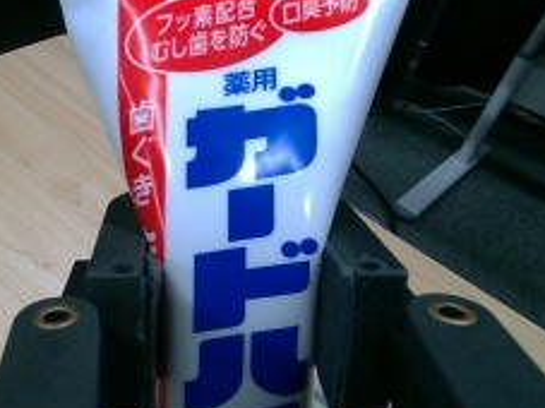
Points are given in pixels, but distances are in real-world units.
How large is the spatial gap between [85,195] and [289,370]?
0.38 m

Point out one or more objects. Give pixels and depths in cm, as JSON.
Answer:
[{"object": "toothpaste tube", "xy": [238, 202], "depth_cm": 7.9}]

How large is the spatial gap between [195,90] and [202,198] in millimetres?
16

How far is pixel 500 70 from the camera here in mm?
2043

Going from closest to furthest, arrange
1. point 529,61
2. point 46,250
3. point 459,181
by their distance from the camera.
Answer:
point 46,250, point 529,61, point 459,181

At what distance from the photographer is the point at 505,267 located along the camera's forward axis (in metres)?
1.51

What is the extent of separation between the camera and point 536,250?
1593 mm

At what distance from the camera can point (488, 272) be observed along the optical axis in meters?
1.49

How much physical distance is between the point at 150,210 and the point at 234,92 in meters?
0.02

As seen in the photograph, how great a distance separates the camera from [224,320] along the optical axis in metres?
0.08

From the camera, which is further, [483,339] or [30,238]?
[30,238]

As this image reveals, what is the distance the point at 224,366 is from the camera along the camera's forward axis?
0.281ft

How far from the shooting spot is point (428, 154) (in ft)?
5.98

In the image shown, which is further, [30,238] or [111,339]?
[30,238]

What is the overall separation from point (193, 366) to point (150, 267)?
0.063 feet

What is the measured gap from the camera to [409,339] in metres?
0.07

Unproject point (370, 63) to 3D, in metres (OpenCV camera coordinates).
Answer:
(0.014, -0.020, 0.078)

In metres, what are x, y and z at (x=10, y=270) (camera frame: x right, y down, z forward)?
(-0.191, 0.049, 0.357)
